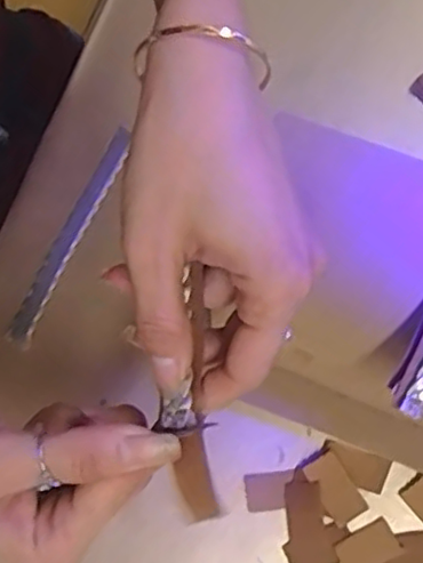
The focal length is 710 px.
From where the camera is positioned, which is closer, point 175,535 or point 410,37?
point 175,535

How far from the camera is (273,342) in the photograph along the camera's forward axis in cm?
25.1

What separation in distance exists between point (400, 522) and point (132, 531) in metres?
0.14

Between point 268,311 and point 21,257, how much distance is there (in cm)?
22.4

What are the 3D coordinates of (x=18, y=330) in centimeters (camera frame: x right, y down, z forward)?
(-11.0, 2.8, 41.0)

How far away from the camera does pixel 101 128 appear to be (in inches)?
16.92

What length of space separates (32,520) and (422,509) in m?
0.21

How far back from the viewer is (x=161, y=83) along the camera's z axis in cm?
24.3

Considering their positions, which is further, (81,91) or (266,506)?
(81,91)

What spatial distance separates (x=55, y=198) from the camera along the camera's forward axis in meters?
0.43

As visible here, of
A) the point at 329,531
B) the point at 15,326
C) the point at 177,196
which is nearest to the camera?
the point at 177,196

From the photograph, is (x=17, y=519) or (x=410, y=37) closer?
(x=17, y=519)

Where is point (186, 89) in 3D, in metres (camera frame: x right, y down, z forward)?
(-0.008, -0.064, 0.242)

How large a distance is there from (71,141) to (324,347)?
0.20 m

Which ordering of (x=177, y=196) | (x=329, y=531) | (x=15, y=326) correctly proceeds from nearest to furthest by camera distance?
1. (x=177, y=196)
2. (x=329, y=531)
3. (x=15, y=326)

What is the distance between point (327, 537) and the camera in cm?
37.0

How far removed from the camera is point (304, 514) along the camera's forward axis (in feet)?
1.23

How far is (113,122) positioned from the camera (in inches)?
16.91

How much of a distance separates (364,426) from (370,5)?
0.26 metres

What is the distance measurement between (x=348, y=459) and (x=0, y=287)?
22.1cm

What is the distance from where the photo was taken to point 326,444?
0.38 metres

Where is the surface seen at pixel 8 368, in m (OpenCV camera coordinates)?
(-0.114, 0.049, 0.402)

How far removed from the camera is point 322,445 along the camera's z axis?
1.249 feet
